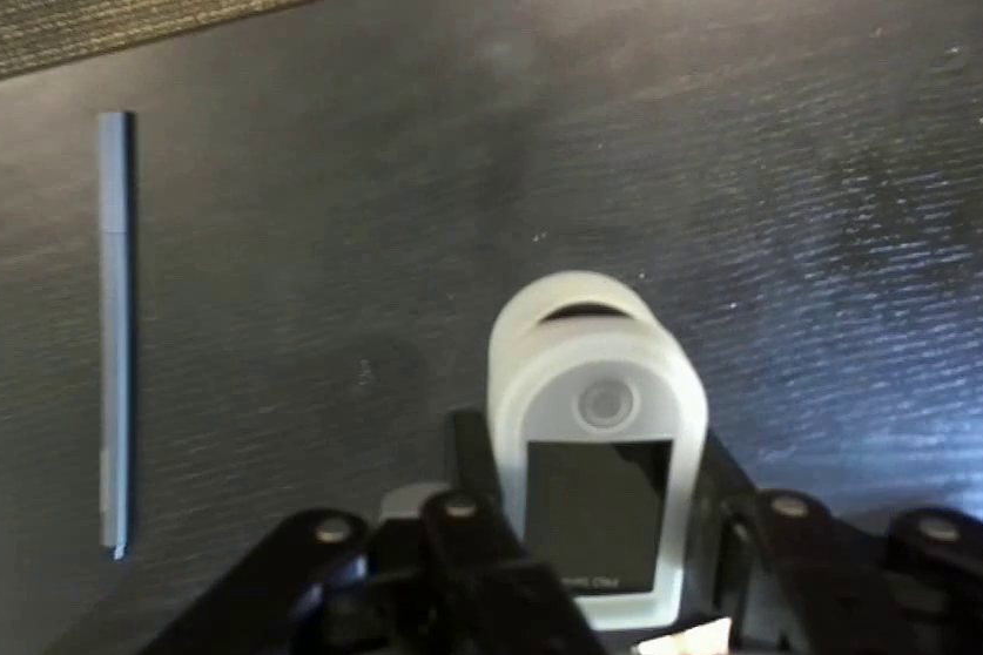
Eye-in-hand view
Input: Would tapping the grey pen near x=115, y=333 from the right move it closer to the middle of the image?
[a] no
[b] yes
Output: [a]
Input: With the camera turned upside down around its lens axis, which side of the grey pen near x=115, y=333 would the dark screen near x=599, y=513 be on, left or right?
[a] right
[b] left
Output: [b]
